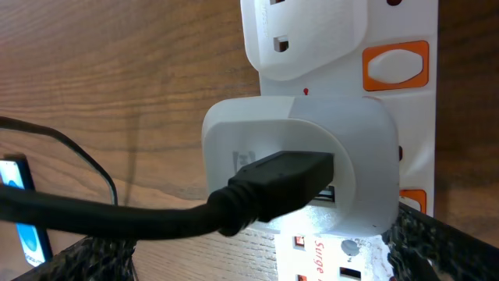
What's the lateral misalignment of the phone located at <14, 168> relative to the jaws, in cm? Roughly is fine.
left by 29
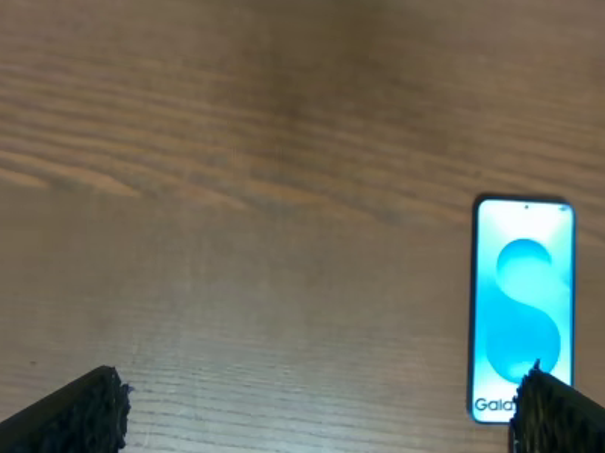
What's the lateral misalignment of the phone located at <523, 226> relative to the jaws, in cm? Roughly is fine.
right by 14
